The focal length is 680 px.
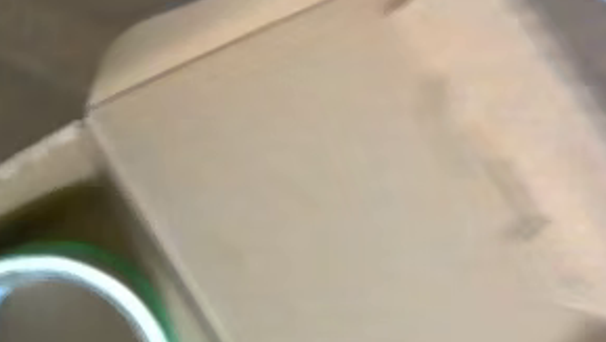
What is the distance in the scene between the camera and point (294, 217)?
0.227 metres

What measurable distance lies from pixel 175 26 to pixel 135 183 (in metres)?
0.048

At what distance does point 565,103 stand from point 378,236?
75 millimetres

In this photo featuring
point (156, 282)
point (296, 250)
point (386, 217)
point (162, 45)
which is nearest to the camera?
point (162, 45)

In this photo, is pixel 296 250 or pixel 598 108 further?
pixel 598 108

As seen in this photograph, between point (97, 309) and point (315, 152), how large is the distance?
4.82 inches

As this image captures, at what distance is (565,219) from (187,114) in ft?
0.460

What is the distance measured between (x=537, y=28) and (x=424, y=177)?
13.0 cm

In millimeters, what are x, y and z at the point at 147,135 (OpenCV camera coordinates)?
(-49, -11, 209)

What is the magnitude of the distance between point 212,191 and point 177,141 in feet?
0.064

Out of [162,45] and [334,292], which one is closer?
[162,45]

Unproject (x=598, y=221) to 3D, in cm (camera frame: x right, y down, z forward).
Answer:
(9.9, 1.8, 25.3)

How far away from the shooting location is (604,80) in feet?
1.138

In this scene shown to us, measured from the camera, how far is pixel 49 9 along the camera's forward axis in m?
0.302

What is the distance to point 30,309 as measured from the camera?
0.913 feet

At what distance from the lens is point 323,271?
8.88 inches

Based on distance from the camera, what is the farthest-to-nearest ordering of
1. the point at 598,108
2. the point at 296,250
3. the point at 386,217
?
the point at 598,108, the point at 386,217, the point at 296,250

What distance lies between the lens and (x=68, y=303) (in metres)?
0.282

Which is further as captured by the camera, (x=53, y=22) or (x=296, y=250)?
(x=53, y=22)

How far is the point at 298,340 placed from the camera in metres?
0.213

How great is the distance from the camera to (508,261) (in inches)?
10.31

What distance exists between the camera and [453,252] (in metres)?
0.253

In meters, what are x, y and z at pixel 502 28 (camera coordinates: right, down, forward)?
(0.066, -0.048, 0.248)
